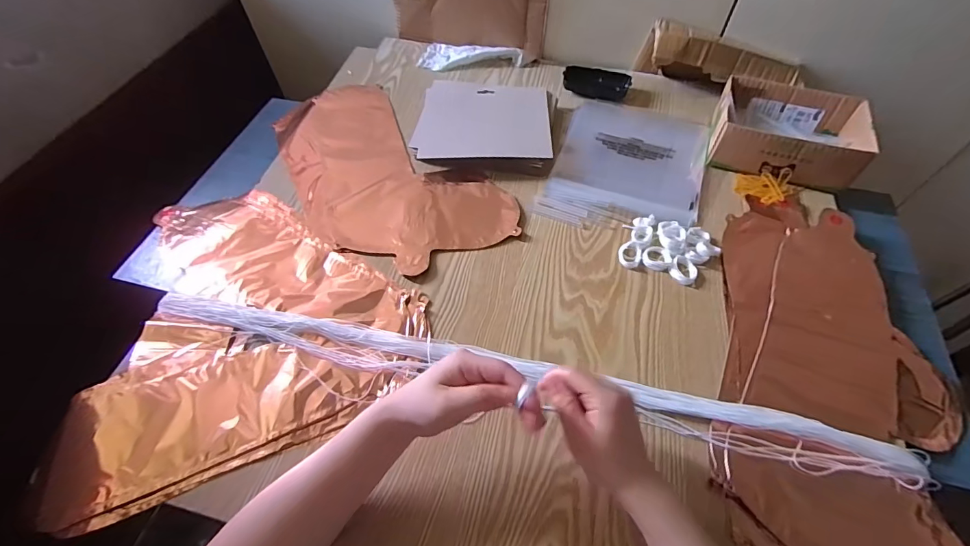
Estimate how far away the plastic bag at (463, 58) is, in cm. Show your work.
Edge pixels: (420, 56), (523, 62)
True span: about 18.4 cm
Span in the image = sqrt((523 - 420)^2 + (62 - 56)^2) = 103 px
Focal length: about 430 px
Distance = focal length * true span / span in the image = 430 * 18.4 / 103 = 76.8 cm
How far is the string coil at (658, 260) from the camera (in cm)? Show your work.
Edge pixels: (641, 259), (672, 259)
True span: about 3.8 cm
Span in the image = 672 - 641 = 31 px
Distance = focal length * true span / span in the image = 430 * 3.8 / 31 = 52.7 cm
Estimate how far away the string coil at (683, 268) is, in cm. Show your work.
Edge pixels: (672, 261), (696, 279)
True span: about 3.7 cm
Span in the image = sqrt((696 - 672)^2 + (279 - 261)^2) = 30 px
Distance = focal length * true span / span in the image = 430 * 3.7 / 30 = 53.0 cm
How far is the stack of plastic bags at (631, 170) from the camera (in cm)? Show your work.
Edge pixels: (536, 198), (700, 197)
True span: about 24.2 cm
Span in the image = sqrt((700 - 536)^2 + (198 - 197)^2) = 164 px
Distance = focal length * true span / span in the image = 430 * 24.2 / 164 = 63.5 cm
